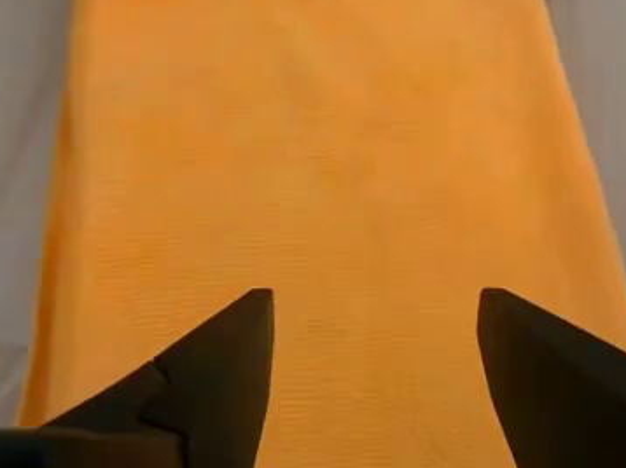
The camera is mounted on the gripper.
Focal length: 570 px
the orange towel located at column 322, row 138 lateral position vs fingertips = Left: 1.3 cm.
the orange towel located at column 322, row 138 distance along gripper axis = 11.4 cm.
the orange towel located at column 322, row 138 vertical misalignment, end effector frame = Up: 0.7 cm.
